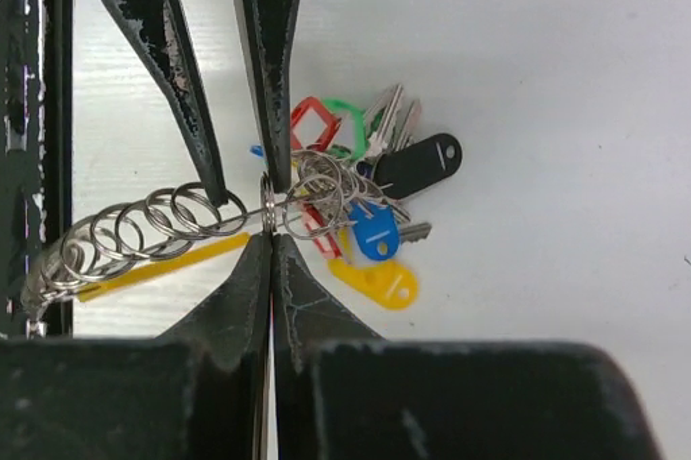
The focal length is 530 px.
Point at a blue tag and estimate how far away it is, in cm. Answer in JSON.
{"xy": [377, 234], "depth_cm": 24.7}
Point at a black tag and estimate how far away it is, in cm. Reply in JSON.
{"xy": [428, 162], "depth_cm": 24.8}
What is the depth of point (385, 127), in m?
0.252
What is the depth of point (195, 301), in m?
0.266
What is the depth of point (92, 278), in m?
0.139
